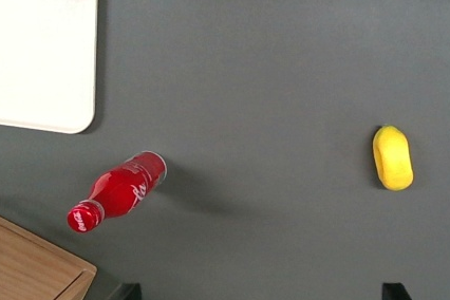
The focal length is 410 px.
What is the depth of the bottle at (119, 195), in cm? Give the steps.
Physical size ≈ 5.0 cm
Endpoints: (101, 176), (132, 209)
Apparent size = √((132 - 101)² + (209 - 176)²) = 45 px
Depth = focal length · physical size / apparent size = 410 · 5.0 / 45 = 45.6 cm
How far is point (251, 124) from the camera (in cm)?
54.6
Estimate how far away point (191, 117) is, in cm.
54.6
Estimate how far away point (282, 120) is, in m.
0.545
